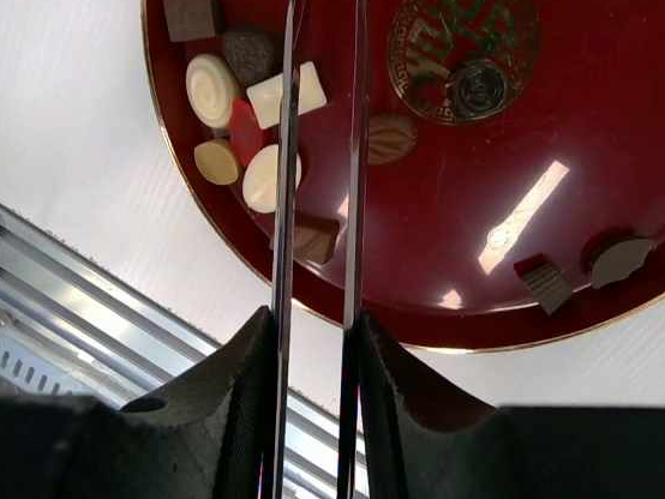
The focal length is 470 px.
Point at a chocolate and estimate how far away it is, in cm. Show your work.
Location: (192, 12)
Edge pixels: (167, 20), (218, 11)
Size in pixels = √((218 − 167)² + (20 − 11)²) = 52 px
Physical size ≈ 2.5 cm
Distance = focal length × physical size ÷ size in pixels = 470 × 2.5 ÷ 52 = 22.6 cm
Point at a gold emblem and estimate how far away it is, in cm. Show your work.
Location: (463, 44)
Edge pixels: (389, 49), (538, 49)
Size in pixels = 538 − 389 = 149 px
Physical size ≈ 6.8 cm
Distance = focal length × physical size ÷ size in pixels = 470 × 6.8 ÷ 149 = 21.4 cm
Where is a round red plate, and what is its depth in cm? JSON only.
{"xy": [589, 156], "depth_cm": 22.7}
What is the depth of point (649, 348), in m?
0.256
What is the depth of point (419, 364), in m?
0.097
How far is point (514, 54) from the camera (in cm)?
21.8
